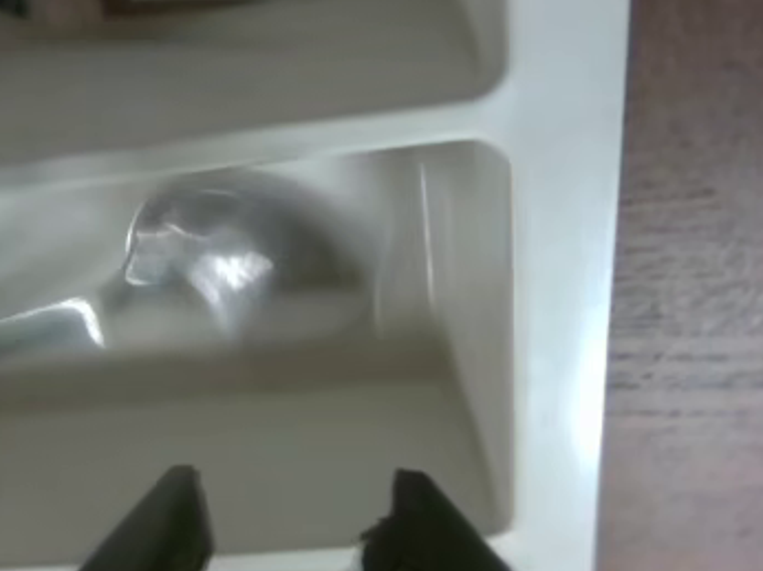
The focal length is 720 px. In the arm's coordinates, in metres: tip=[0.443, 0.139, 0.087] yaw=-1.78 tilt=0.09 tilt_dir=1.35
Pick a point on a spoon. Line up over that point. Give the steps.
Spoon: pixel (232, 245)
Spot straight below the gripper: (324, 230)
Error right in the picture ~ -0.022 m
Error up in the picture ~ -0.005 m
Picture right, in the arm's axes = (cos(yaw), sin(yaw)) = (cos(-1.78), sin(-1.78)) = (-0.208, -0.978)
Picture up, in the arm's axes = (-sin(yaw), cos(yaw)) = (0.978, -0.208)
Move = error right * picture right + error up * picture up = -0.022 * (-0.208, -0.978) + (-0.005) * (0.978, -0.208) = (0.000, 0.023) m
Goal = tip + move = (0.443, 0.139) + (0.000, 0.023) = (0.443, 0.162) m
Distance to move = sqrt(0.000**2 + 0.023**2) = 0.023 m
Lined up before the move (within 0.02 m)? 0.023 >= 0.02, so no
